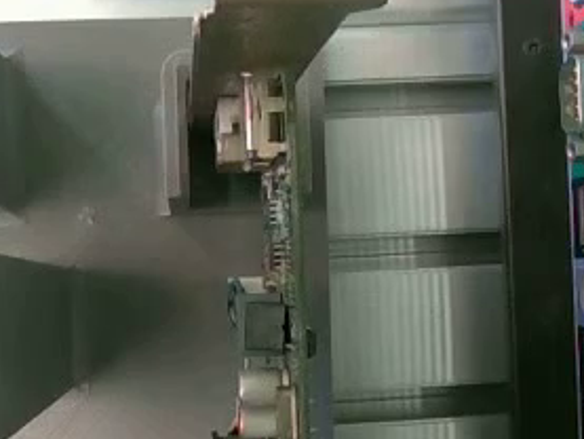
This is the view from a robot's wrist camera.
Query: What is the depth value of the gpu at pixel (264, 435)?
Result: 0.14 m
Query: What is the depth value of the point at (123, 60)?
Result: 0.21 m
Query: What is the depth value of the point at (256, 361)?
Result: 0.14 m
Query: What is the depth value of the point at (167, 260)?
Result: 0.21 m
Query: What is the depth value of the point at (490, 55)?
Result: 0.22 m
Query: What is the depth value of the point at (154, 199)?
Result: 0.21 m
